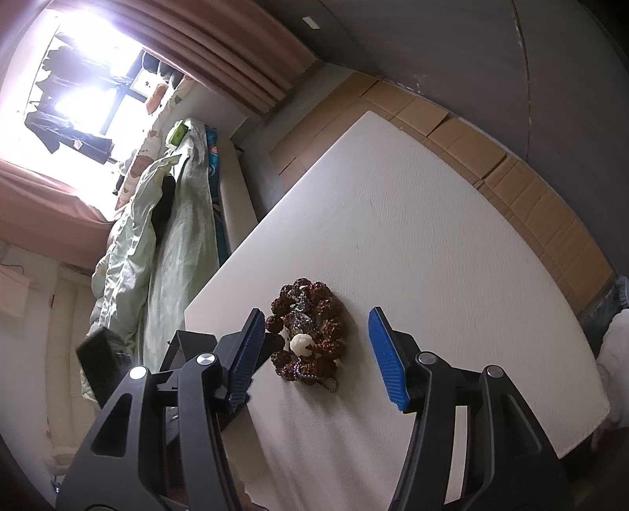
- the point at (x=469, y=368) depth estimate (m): 0.121
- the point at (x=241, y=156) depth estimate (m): 1.475
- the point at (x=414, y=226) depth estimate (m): 0.178
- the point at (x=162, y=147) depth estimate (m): 1.339
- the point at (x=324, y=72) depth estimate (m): 1.214
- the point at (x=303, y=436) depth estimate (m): 0.180
